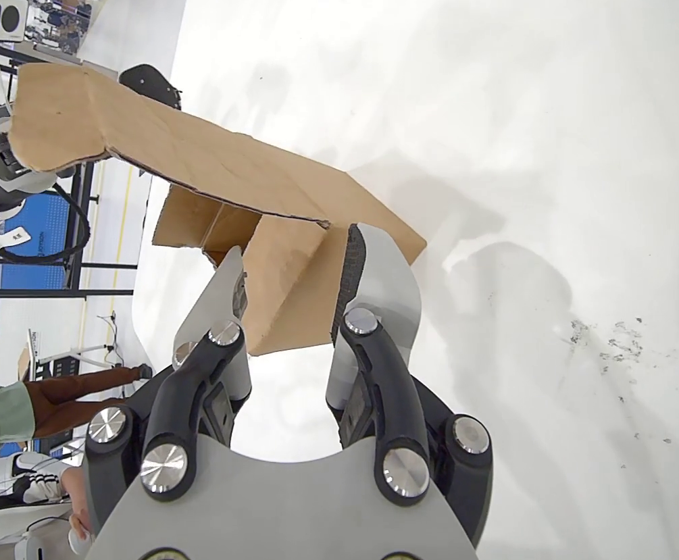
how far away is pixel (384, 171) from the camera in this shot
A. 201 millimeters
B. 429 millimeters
A. 201 millimeters
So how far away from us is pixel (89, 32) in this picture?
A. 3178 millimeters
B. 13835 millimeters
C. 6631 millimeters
A. 3178 millimeters
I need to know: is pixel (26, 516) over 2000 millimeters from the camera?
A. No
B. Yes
A. No
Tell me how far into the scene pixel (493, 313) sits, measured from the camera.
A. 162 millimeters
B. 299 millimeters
A. 162 millimeters
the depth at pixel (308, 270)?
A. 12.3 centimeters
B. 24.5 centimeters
A. 12.3 centimeters
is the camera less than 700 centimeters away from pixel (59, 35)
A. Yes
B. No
A. Yes
